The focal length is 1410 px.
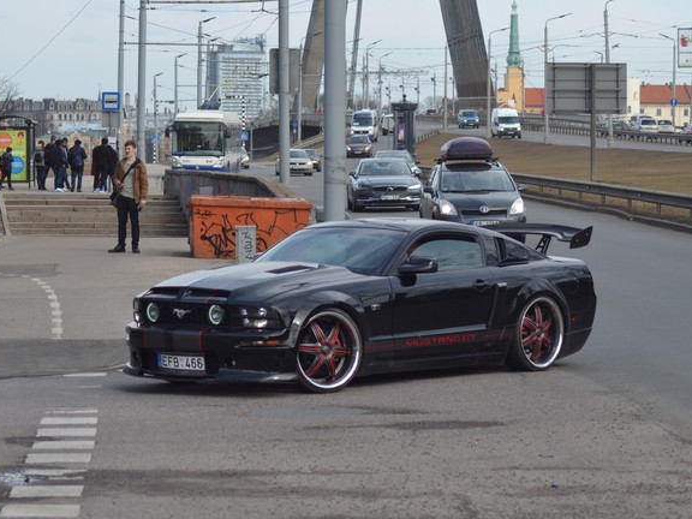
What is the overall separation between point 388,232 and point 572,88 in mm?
34764

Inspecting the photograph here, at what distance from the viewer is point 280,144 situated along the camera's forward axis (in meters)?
30.6

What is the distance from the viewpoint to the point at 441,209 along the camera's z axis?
86.9 feet

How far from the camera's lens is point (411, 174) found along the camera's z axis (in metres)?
39.6

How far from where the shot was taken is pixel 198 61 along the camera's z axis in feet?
206

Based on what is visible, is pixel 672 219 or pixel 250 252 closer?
pixel 250 252

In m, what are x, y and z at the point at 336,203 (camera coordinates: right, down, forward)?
(-0.11, -0.66, 16.64)

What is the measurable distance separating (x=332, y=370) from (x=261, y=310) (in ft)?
2.58

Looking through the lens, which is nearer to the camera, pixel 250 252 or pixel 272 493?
pixel 272 493

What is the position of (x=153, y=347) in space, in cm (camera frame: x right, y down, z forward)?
(-143, 65, 1042)

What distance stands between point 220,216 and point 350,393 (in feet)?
44.2

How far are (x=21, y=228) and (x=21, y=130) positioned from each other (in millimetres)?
10375

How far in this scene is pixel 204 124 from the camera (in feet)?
185

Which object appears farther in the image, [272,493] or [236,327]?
[236,327]

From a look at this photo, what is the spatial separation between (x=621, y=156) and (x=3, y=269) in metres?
58.3

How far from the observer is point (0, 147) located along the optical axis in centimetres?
4386

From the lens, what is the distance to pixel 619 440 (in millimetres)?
8705

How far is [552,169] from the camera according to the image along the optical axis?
220ft

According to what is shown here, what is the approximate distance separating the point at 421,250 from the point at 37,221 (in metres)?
24.6

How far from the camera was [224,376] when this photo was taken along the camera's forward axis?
10.1 m

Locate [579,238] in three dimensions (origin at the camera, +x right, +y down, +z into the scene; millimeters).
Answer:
(2168, -195, 13085)

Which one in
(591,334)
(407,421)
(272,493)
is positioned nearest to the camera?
(272,493)

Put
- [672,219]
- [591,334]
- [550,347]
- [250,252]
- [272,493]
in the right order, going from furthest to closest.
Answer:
[672,219] > [250,252] > [591,334] > [550,347] > [272,493]
